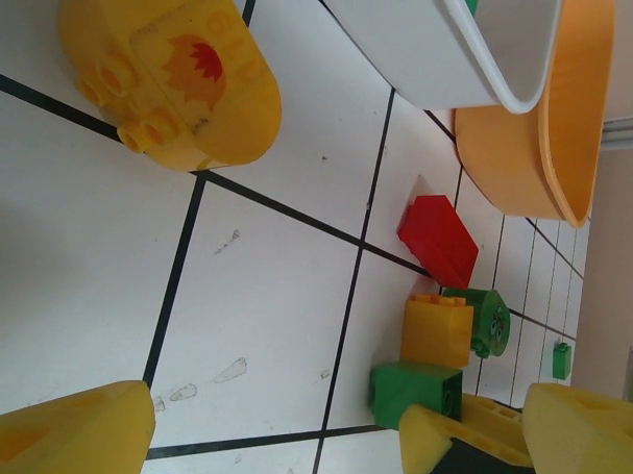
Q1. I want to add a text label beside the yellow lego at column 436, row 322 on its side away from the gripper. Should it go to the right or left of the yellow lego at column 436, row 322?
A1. right

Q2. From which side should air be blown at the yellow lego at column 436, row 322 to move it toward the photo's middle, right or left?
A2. right

